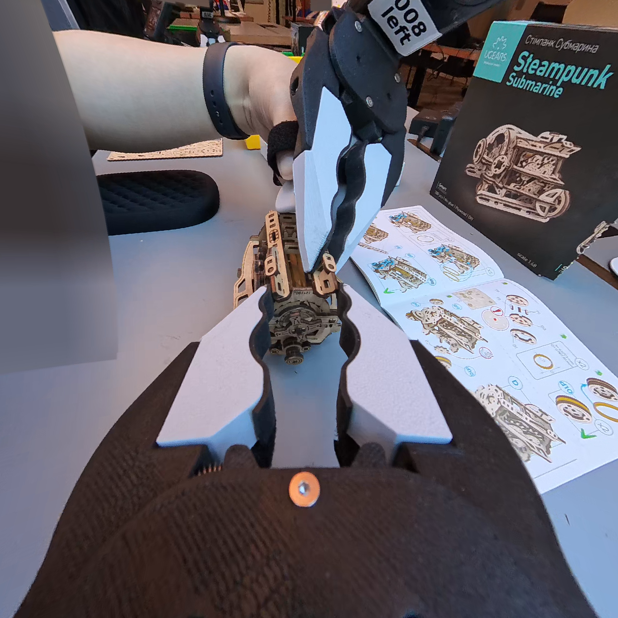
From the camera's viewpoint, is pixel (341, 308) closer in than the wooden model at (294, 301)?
Yes.

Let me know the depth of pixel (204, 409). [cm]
About 7.0 centimeters.

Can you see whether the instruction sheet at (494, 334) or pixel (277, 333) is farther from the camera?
The instruction sheet at (494, 334) is the farther one.

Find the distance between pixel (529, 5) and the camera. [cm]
Roughly 426.4 centimeters.

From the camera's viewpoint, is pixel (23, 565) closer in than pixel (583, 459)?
Yes.

